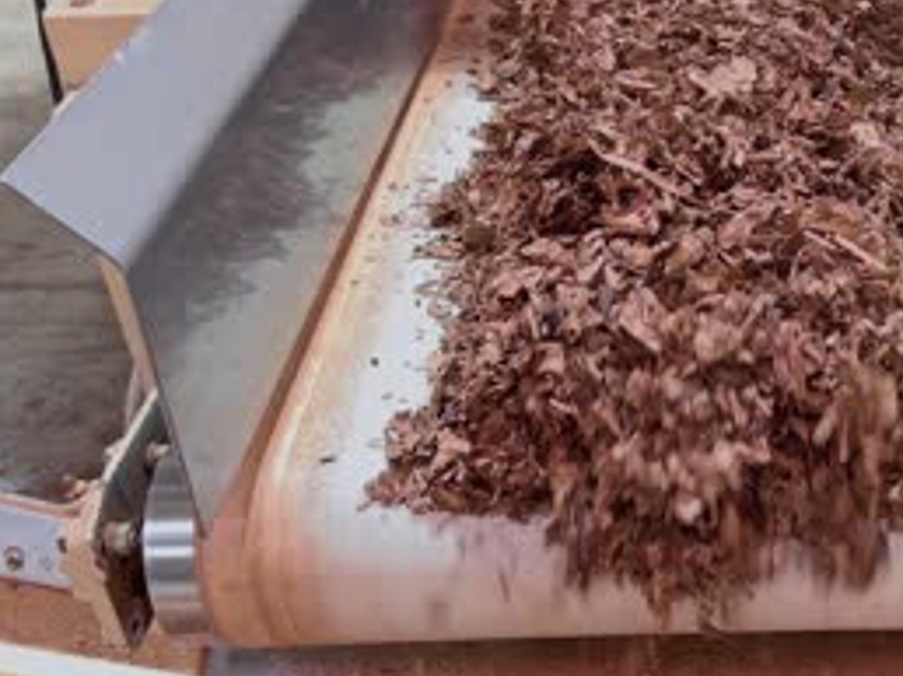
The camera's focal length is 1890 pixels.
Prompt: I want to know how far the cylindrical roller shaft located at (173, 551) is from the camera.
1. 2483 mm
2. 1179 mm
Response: 2

